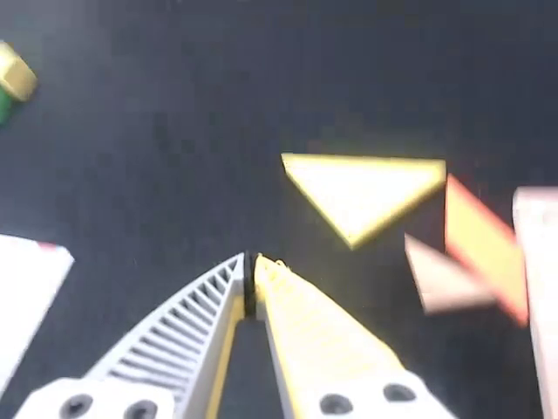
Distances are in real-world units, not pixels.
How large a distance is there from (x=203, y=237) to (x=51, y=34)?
33.1 centimetres

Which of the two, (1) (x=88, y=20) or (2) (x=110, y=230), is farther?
(1) (x=88, y=20)

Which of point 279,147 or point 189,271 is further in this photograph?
point 279,147

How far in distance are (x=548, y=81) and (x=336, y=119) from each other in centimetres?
14.0

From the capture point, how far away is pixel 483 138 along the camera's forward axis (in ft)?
0.82

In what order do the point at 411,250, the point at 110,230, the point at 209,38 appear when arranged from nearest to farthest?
the point at 411,250, the point at 110,230, the point at 209,38

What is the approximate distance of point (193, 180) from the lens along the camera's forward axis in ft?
0.93

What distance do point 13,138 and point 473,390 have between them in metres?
0.39

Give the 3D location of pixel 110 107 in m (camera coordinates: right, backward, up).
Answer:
(-0.138, -0.345, 0.084)

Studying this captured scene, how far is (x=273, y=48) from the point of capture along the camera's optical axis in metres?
0.34

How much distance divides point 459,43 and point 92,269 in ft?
1.01

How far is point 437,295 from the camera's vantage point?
0.21 metres

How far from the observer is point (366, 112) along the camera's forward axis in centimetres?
28.2

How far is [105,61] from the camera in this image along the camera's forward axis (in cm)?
38.3

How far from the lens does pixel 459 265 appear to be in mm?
212

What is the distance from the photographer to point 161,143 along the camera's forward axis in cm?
30.9

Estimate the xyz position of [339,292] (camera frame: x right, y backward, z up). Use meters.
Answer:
(0.039, -0.219, -0.049)

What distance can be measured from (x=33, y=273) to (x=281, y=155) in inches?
7.27

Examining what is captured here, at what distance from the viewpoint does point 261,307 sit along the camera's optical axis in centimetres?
11.4

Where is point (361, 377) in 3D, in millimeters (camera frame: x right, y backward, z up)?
(18, -78, -34)

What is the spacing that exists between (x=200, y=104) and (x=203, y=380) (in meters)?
0.27

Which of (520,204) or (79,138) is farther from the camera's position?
(79,138)

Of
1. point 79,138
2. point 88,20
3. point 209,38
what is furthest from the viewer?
point 88,20
